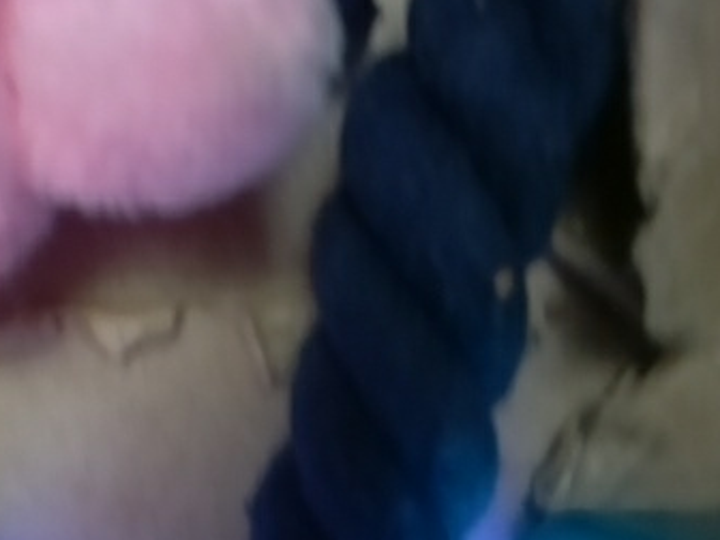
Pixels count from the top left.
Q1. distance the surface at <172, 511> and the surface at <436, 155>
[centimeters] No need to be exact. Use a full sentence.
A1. A string stretched from the surface at <172, 511> to the surface at <436, 155> would measure 4 cm.

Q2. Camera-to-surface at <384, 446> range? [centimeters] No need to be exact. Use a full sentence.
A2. Relative to the camera, the surface at <384, 446> sits at a depth of 5 cm.

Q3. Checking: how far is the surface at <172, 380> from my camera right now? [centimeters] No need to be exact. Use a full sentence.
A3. The distance from the camera to the surface at <172, 380> is 6 cm.

